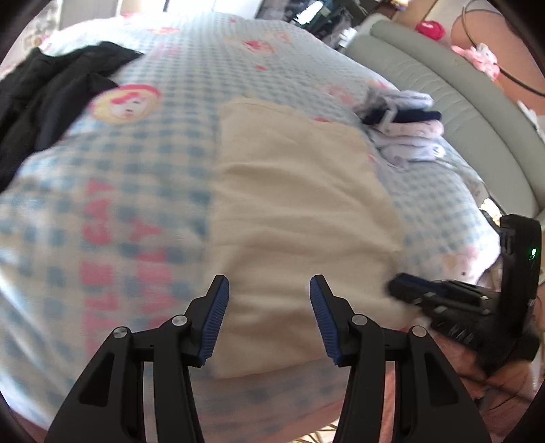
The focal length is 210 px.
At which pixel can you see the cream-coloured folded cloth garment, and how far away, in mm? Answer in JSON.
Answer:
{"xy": [292, 218], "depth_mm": 155}

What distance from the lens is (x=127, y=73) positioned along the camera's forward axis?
245 millimetres

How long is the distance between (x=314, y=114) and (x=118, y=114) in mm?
333

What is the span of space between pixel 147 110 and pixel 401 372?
332 mm

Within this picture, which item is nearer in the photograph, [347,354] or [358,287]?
[347,354]

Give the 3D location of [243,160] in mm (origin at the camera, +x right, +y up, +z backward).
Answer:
(-21, 53, -166)

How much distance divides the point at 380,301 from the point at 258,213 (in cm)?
12.2

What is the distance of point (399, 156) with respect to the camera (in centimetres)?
37.7

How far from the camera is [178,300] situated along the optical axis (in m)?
0.121

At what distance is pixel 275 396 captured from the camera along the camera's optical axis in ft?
0.362

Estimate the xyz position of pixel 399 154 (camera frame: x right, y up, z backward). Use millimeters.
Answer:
(289, 156, -378)

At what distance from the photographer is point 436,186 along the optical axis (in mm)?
332

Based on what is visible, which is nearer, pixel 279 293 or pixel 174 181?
pixel 279 293

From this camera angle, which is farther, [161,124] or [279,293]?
[161,124]

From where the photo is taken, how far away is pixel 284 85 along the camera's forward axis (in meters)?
0.372

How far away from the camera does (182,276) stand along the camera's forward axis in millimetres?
130

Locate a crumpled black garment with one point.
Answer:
(51,95)

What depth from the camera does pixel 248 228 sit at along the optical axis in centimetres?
13.8

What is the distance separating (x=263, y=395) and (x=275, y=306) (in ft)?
0.229
